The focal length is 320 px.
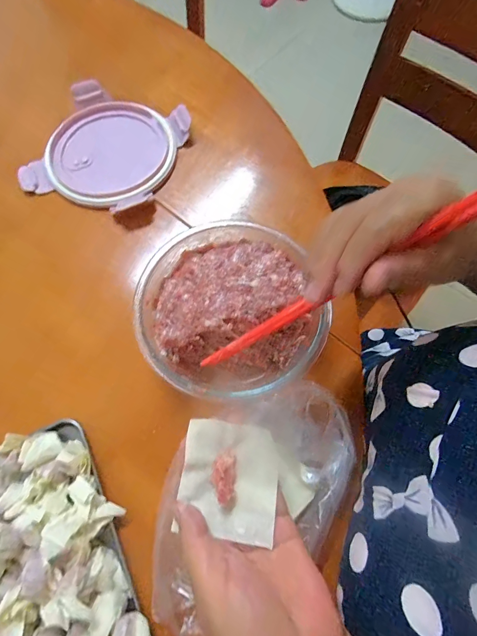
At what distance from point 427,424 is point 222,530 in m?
0.160

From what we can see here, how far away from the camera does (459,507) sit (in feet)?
0.643

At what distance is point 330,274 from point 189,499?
0.181 metres

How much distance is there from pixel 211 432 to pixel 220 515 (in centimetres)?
5.5

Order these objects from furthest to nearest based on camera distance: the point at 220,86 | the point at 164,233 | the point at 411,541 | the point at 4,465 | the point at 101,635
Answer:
the point at 220,86 → the point at 164,233 → the point at 4,465 → the point at 101,635 → the point at 411,541

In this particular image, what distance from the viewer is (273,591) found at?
192 millimetres

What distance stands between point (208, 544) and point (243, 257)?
22.7 cm

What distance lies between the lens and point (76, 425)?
30.4 cm

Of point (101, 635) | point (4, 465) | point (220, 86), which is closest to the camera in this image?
point (101, 635)

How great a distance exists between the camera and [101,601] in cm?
25.2

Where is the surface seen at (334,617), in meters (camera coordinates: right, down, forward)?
(0.056, 0.174, 0.189)

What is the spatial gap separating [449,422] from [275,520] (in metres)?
0.135

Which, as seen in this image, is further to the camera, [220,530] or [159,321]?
[159,321]

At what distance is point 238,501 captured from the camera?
22.8 centimetres

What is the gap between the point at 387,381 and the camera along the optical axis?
0.265 meters

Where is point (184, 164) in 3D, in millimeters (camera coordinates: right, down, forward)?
(-72, -203, 428)

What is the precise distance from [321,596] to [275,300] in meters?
0.208

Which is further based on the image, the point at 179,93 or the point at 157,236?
the point at 179,93

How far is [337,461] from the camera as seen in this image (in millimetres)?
274

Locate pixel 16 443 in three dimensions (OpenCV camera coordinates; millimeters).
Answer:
(-198, 112, 289)

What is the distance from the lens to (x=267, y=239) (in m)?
0.309

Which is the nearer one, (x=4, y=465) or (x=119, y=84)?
(x=4, y=465)

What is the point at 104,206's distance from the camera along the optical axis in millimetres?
395
